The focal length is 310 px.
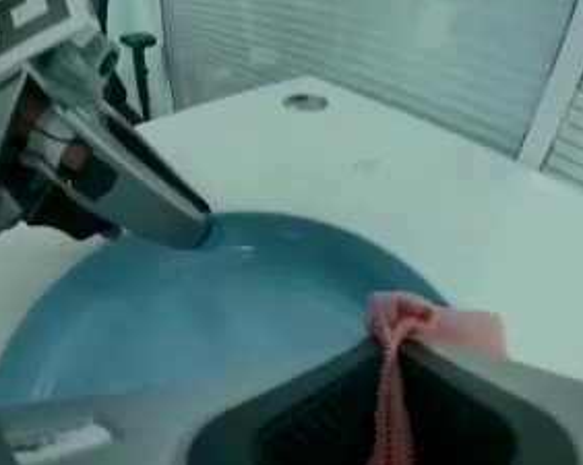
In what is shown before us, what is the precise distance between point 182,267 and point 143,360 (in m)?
0.063

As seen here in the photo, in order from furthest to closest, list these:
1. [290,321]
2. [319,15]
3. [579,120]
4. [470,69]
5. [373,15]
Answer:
[319,15], [373,15], [470,69], [579,120], [290,321]

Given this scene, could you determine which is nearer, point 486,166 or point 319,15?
point 486,166

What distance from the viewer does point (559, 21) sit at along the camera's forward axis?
207 mm

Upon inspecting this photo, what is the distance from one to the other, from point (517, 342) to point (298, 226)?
166 millimetres

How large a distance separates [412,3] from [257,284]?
40.4 centimetres

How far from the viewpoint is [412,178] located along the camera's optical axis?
0.958 ft

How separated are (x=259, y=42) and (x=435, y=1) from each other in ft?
1.336

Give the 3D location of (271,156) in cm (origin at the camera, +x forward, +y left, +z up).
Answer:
(33.0, 2.3, 8.0)

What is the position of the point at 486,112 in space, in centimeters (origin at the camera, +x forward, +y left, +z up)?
(33.7, -25.5, 15.8)

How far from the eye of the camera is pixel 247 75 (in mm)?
698

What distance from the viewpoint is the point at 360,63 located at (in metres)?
0.451

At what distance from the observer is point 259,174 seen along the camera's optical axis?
31.0 centimetres

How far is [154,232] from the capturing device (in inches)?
7.29

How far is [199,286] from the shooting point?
21.4 centimetres

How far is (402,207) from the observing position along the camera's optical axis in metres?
0.265

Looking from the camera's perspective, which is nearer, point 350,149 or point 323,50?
point 350,149

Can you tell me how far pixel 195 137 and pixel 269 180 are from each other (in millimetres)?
126

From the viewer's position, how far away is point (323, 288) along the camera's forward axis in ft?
0.677

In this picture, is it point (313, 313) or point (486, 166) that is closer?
point (313, 313)

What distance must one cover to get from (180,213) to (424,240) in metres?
0.178

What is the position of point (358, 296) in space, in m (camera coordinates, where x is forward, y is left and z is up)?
(0.197, -0.041, -0.041)

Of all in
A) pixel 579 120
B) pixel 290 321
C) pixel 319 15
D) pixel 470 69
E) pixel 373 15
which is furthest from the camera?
pixel 319 15
